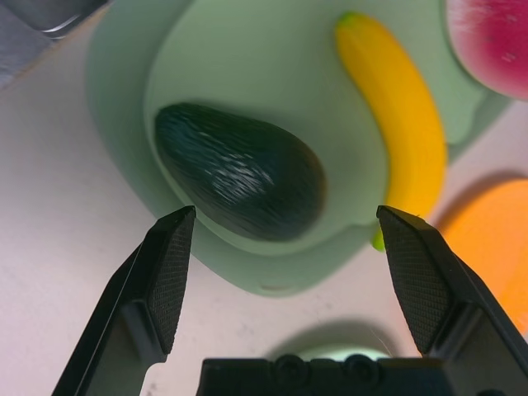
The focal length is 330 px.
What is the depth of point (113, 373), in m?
0.07
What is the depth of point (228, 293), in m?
0.20
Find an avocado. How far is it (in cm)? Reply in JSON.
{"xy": [238, 172], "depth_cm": 16.7}
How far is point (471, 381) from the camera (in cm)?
7.6
